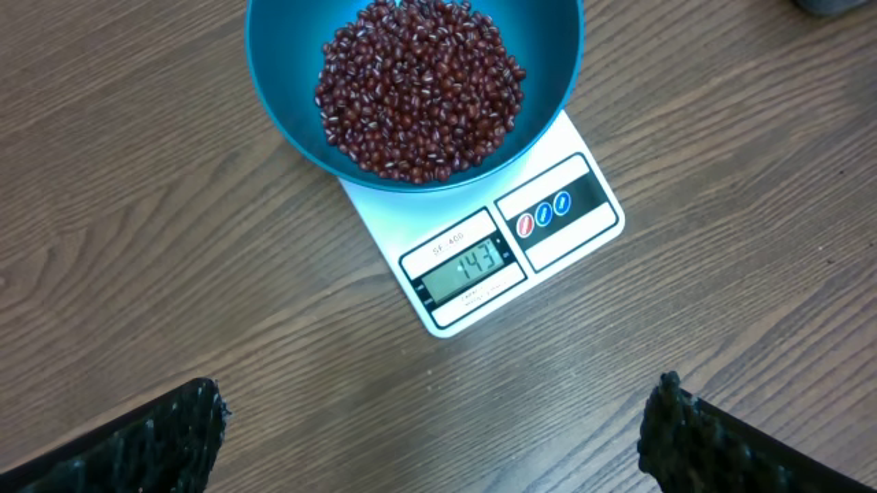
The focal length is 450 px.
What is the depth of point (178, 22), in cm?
32.9
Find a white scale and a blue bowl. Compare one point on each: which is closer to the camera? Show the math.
White scale: at (480, 238), depth ≈ 29.2 cm
Blue bowl: at (291, 26), depth ≈ 24.7 cm
Comparison: 24.7 < 29.2
Closer: blue bowl
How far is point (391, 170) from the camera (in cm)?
26.4
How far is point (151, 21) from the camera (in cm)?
32.9
